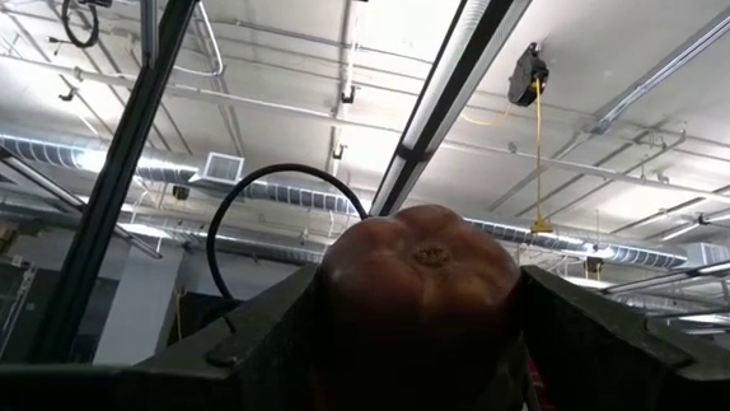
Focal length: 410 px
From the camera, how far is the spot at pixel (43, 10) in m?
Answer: 2.58
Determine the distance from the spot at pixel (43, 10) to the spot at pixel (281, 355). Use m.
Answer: 3.43
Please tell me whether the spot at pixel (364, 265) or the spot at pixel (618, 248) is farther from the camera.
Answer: spot at pixel (618, 248)
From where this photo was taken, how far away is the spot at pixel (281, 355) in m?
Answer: 0.08
